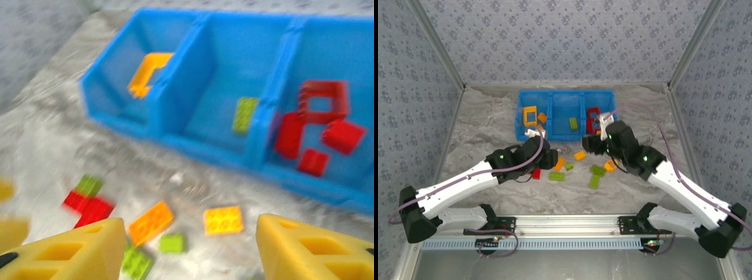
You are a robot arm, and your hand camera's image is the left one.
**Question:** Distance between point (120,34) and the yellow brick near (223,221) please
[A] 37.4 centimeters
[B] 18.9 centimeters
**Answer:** A

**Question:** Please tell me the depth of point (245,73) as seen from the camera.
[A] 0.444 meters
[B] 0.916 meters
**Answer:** A

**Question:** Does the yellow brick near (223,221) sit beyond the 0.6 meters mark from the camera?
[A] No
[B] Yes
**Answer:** A

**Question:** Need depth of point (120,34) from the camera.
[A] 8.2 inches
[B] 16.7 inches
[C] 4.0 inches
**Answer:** B

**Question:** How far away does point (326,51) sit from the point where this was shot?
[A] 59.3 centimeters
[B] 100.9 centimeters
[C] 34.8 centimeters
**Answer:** C

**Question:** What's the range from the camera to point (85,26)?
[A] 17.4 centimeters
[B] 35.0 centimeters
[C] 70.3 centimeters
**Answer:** C

